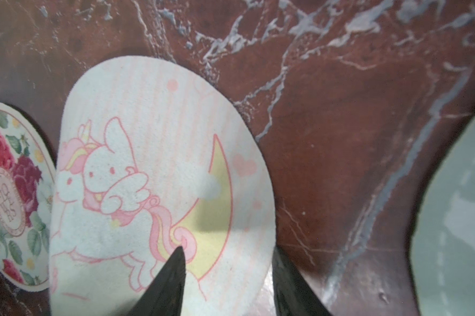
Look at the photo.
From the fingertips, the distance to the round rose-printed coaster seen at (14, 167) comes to 8.6 in.
